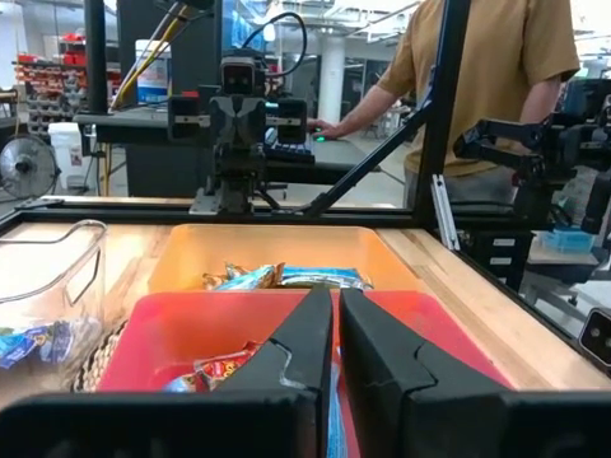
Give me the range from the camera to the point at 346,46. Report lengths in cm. About 384.8 centimeters.
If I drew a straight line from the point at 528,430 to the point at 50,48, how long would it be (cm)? roughly 454.6 centimeters
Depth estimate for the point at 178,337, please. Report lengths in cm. 33.0 centimeters or so.
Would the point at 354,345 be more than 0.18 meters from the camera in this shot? No
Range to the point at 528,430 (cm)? Estimated at 3.6 centimeters.
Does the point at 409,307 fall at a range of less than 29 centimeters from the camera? No
